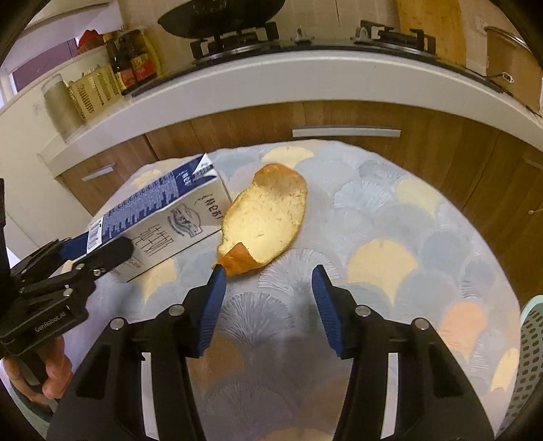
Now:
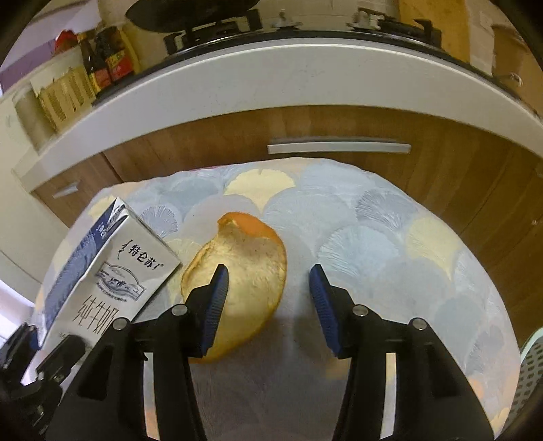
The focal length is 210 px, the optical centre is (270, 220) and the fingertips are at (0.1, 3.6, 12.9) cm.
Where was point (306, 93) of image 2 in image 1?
[320, 91]
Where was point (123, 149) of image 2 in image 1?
[167, 131]
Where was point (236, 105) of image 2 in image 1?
[267, 99]
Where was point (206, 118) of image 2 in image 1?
[243, 108]
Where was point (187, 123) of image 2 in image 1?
[227, 111]
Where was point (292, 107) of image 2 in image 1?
[311, 101]
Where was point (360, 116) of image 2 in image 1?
[362, 109]
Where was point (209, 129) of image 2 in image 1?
[245, 117]
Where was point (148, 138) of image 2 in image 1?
[192, 122]
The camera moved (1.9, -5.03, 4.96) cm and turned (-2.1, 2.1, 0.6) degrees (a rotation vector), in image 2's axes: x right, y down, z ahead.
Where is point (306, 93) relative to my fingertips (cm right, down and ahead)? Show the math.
Same point in image 1: (320, 91)
Lens distortion: too large to triangulate
Depth by eye: about 13.9 cm
Right of the camera: about 2.7 cm
Down from the camera: about -9.9 cm
Offset = (right, down, depth) - fingertips = (2.7, -9.9, 13.9) - (0.1, 3.6, 12.9) = (2.6, -13.5, 1.0) cm
Is that point where the fingertips would close? no
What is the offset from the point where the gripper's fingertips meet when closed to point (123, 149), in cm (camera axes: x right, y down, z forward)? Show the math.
Same point in image 1: (167, 131)
Lens distortion: too large to triangulate
Depth by eye: about 19.9 cm
Right of the camera: about -18.1 cm
Down from the camera: about -8.7 cm
Offset = (right, down, depth) - fingertips = (-18.1, -8.7, 19.9) - (0.1, 3.6, 12.9) = (-18.2, -12.3, 7.0) cm
Is that point where the fingertips would close? no
